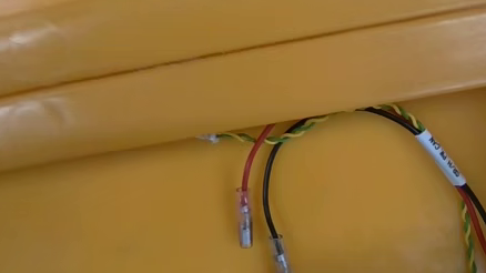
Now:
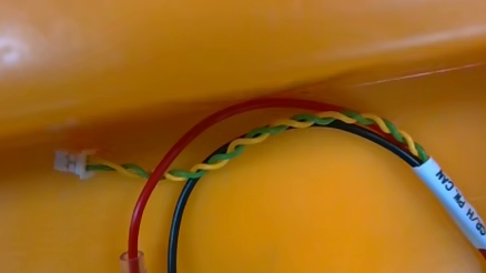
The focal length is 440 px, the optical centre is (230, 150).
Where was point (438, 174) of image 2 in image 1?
[430, 139]
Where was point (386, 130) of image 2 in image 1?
[399, 112]
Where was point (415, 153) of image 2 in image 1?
[416, 126]
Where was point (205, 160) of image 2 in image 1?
[288, 130]
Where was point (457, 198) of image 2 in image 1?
[442, 154]
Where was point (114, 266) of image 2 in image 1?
[229, 200]
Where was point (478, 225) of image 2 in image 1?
[454, 170]
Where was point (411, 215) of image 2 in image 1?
[414, 166]
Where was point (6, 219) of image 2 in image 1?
[161, 169]
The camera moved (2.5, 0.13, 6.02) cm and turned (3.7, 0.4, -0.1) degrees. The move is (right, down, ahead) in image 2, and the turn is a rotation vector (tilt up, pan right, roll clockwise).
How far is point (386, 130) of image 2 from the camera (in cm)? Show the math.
Same point in image 1: (399, 112)
Lens distortion: small
Corrected for the turn = (399, 112) rotated by (-3.7, -0.4, 0.1) degrees = (395, 141)
Shift in y = 141 − 130 = 11 px
Pixels from centre = 141 − 150 = -9 px
Depth = (focal length × move down − pixels from centre × move ahead) / shift = (440 × 0.13 − (-9) × 6.02) / 11 = (57.2 − (-54.18)) / 11 = 111.38 / 11 = 10.1 cm
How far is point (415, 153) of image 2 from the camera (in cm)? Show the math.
Same point in image 1: (416, 126)
Lens distortion: small
Corrected for the turn = (416, 126) rotated by (-3.7, -0.4, 0.1) degrees = (412, 155)
Shift in x = 412 − 415 = -3 px, too small to triangulate
Depth ≈ 9.3 cm
